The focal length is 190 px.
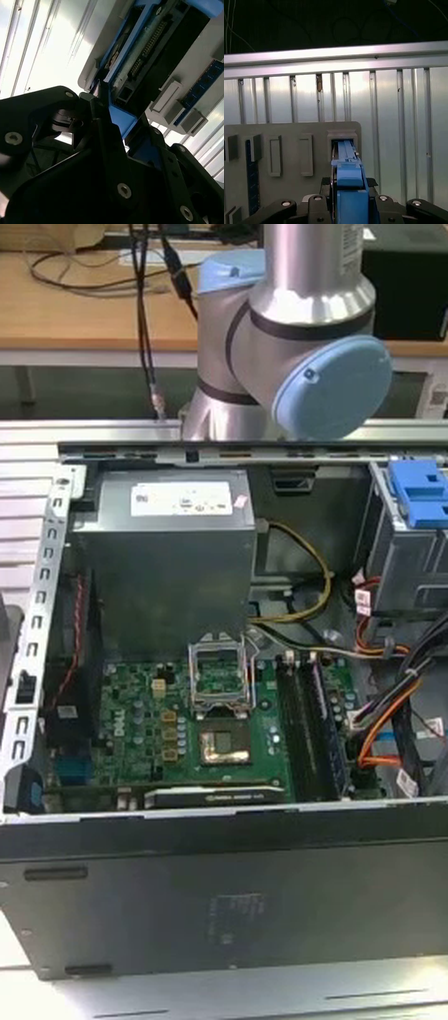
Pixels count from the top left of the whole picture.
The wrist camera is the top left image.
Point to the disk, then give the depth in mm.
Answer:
(143, 52), 120 mm

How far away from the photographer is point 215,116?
31.9cm

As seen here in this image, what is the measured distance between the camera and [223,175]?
15.58 inches

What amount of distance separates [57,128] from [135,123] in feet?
0.17

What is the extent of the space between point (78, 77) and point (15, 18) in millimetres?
108

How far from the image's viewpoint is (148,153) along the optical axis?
11.2 cm

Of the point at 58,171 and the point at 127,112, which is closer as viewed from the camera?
the point at 58,171

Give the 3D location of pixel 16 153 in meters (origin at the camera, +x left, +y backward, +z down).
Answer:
(0.033, -0.063, 0.015)

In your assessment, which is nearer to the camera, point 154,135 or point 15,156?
point 15,156

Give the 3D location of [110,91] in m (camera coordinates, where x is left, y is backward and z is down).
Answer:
(0.001, -0.143, -0.016)

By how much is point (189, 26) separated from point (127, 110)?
63 millimetres

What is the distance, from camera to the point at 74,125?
4.41 inches

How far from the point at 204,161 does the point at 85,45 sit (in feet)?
1.03

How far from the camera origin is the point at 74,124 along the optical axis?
11.2 cm

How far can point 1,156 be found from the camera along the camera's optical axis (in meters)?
0.06

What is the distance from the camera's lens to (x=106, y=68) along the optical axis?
0.20 m

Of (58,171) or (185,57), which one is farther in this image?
(185,57)

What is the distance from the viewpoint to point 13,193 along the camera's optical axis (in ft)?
0.20
